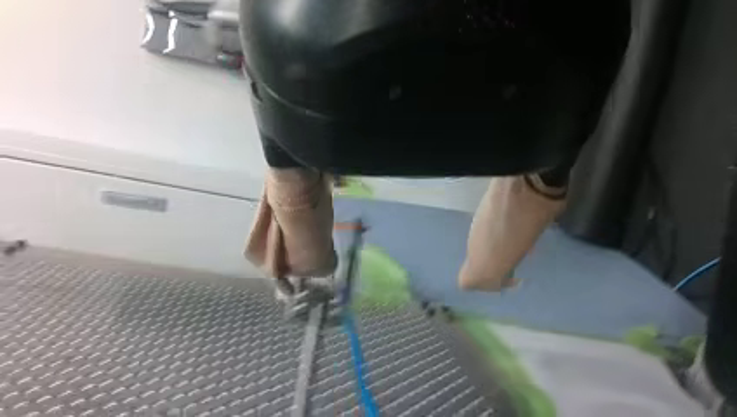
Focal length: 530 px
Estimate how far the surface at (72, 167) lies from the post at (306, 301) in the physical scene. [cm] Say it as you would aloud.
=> Ninety-five centimetres.
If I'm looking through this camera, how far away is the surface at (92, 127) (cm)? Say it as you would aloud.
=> One hundred twenty-five centimetres.
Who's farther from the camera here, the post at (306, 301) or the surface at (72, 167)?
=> The surface at (72, 167).
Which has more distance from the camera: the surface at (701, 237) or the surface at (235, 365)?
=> The surface at (701, 237).
